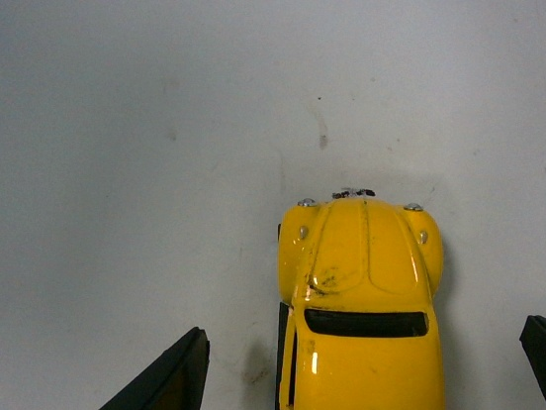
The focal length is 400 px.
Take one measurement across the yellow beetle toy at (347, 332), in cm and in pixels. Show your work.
Real span ≈ 4.5 cm
Edges: (278, 332), (439, 332)
Apparent span = 439 - 278 = 161 px
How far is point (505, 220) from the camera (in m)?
0.137
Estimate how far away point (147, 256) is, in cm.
12.8
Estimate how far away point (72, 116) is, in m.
0.137
